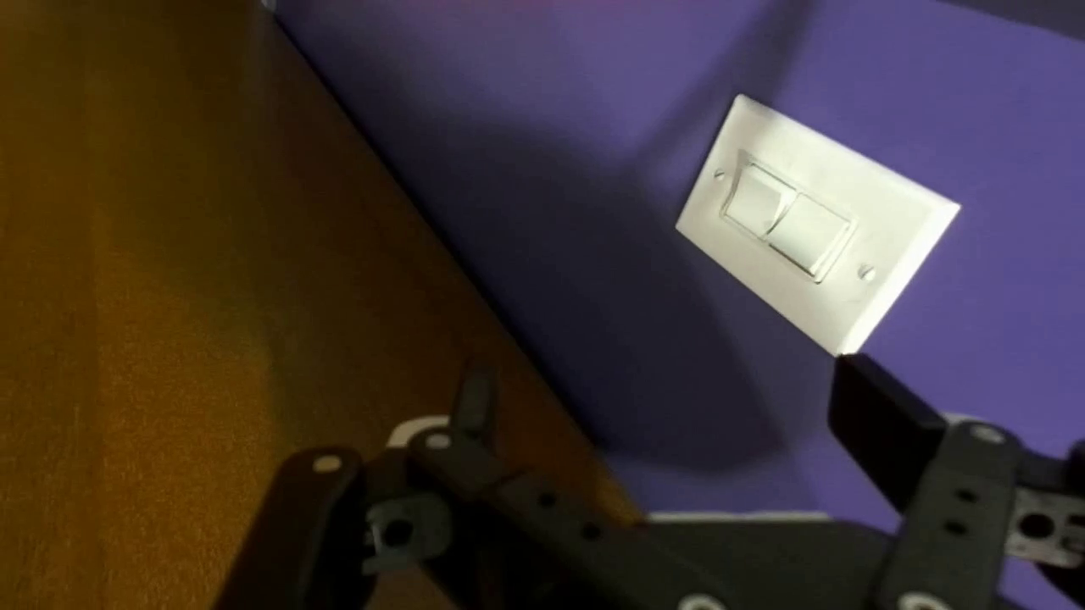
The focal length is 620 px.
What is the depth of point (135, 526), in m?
0.271
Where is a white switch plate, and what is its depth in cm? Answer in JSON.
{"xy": [902, 214], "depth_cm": 25.5}
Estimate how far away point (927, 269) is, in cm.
25.3
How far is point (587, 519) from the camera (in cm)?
8.8
